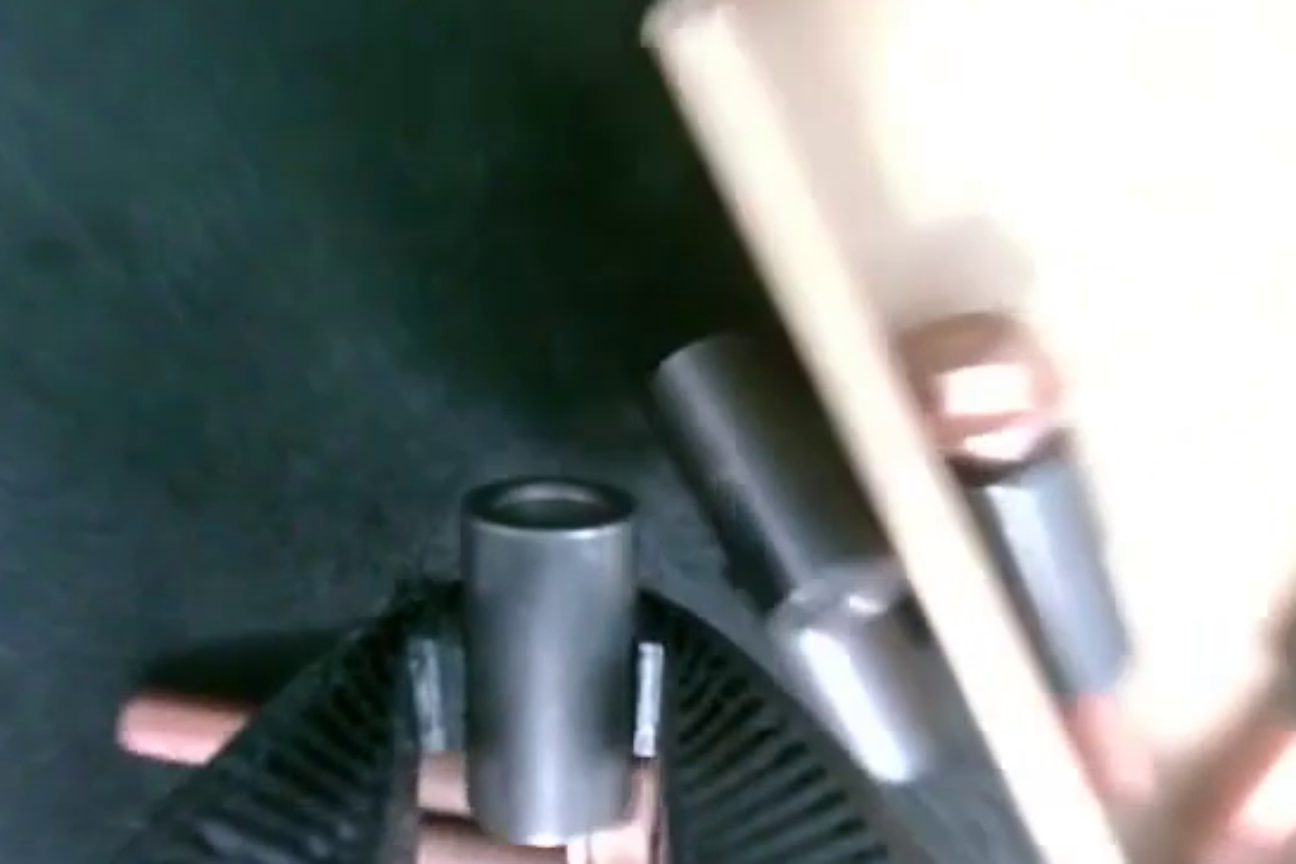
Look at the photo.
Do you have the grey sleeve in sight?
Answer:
yes
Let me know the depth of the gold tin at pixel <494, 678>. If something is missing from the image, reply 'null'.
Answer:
null
